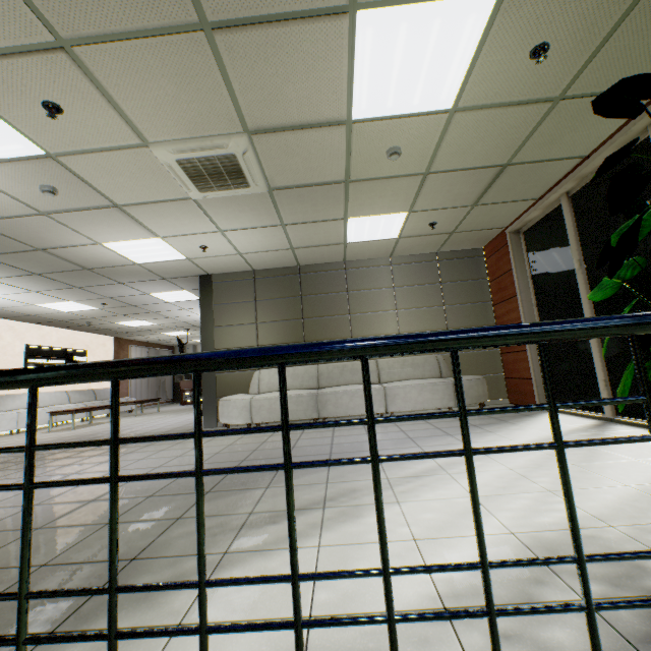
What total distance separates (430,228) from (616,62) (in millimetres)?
3123

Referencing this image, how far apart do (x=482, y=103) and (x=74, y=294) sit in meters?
8.97

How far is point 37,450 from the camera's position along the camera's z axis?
95 cm

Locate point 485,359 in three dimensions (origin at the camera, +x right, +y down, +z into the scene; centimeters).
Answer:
(329, 70, 668)

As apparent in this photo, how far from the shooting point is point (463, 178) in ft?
14.1

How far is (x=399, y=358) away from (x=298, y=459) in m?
3.67

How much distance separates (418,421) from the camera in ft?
17.5

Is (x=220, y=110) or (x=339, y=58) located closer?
(x=339, y=58)

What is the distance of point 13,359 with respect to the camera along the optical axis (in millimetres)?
9750

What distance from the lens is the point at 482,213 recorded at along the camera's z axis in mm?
5367

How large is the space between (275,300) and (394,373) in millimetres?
2943

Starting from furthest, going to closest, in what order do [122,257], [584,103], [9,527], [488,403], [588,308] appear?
[488,403]
[122,257]
[588,308]
[584,103]
[9,527]

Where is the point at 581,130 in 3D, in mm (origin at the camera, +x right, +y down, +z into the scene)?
(2814, -2142, 3580)

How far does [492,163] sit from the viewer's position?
4031 millimetres

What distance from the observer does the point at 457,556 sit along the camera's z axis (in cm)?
151

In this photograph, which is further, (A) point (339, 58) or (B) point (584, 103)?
(B) point (584, 103)

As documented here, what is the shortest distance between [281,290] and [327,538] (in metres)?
5.74

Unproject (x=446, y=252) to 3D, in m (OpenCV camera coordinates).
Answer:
(2.61, -1.57, 7.05)

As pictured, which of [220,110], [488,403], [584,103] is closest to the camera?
[220,110]

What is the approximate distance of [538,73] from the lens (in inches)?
111

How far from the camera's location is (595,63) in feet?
9.05

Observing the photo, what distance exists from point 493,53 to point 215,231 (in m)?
4.13

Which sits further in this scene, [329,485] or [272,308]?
[272,308]
